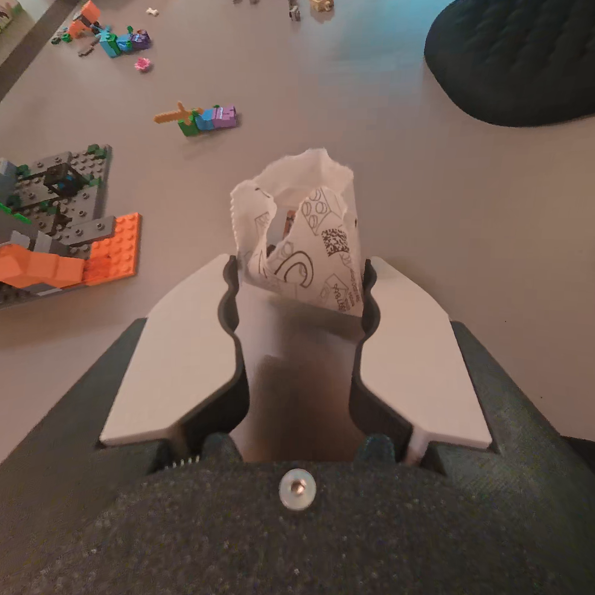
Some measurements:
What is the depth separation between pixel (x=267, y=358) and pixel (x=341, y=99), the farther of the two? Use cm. The extra depth of pixel (x=341, y=99) over pixel (x=267, y=358) is 5.6 cm.
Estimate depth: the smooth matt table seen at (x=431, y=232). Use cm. From the lens, the smooth matt table seen at (x=431, y=232) is about 16.4 cm away.
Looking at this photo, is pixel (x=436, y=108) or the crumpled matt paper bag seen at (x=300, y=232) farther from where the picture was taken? When pixel (x=436, y=108) and the crumpled matt paper bag seen at (x=300, y=232) are compared by camera distance, the farther is pixel (x=436, y=108).
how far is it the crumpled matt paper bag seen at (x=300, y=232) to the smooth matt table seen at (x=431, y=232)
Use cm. The direct distance between the crumpled matt paper bag seen at (x=300, y=232) and the smooth matt table seen at (x=431, y=232) works out to 9.2 cm.
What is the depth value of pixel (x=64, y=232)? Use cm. Along the camera's viewing axis, pixel (x=64, y=232) is 21.6 cm out.
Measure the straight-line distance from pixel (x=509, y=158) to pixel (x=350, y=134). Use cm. Measured point to point, pixel (x=509, y=158) and pixel (x=350, y=134) are 9.7 cm apart.
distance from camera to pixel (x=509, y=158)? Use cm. Pixel (x=509, y=158) lies at roughly 16.9 cm from the camera.
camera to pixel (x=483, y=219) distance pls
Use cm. The image puts pixel (x=483, y=219) at a depth of 16.0 cm.
